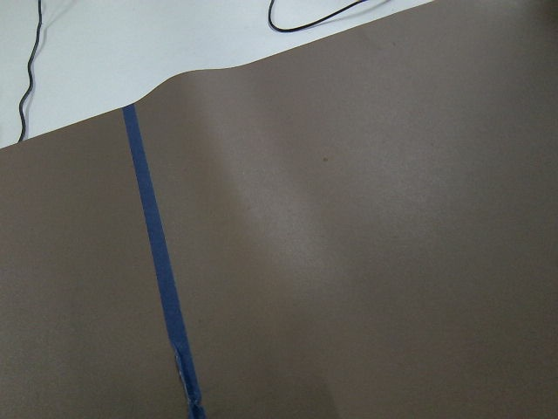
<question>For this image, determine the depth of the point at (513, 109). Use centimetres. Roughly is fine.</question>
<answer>28 centimetres</answer>
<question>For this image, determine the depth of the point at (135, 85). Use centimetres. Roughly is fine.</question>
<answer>50 centimetres</answer>
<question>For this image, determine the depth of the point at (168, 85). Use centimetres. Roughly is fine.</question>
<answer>33 centimetres</answer>
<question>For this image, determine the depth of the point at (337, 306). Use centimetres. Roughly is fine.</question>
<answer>22 centimetres</answer>
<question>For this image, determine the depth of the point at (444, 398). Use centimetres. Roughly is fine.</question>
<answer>19 centimetres</answer>
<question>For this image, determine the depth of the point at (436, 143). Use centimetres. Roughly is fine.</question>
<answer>27 centimetres</answer>
